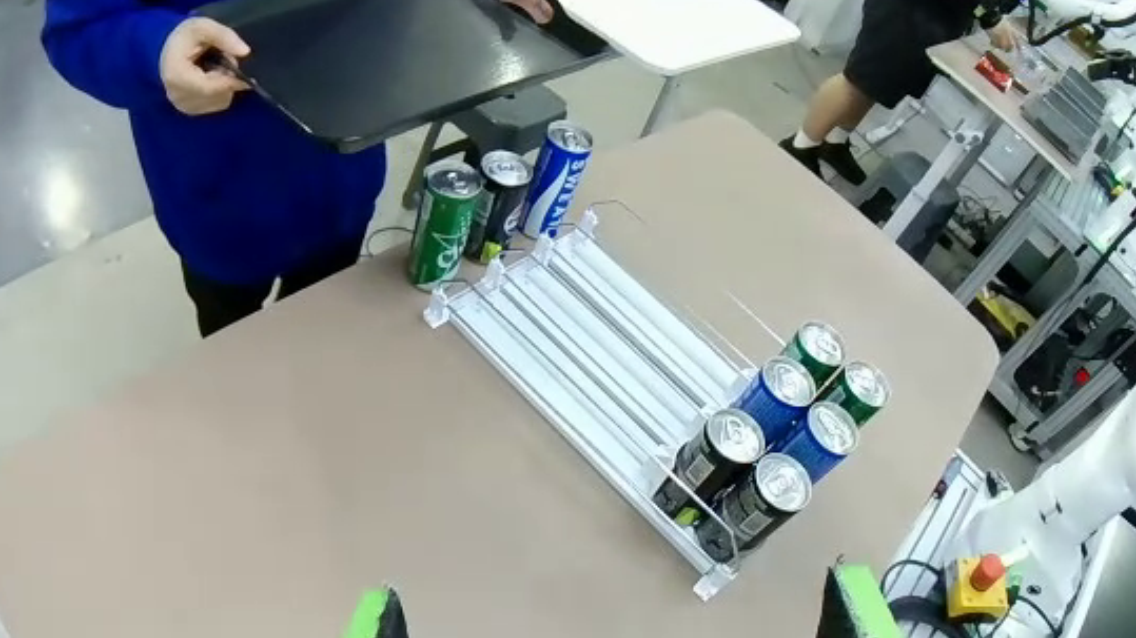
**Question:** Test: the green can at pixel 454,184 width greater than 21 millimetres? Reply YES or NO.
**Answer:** YES

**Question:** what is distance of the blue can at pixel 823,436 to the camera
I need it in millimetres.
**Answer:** about 609 millimetres

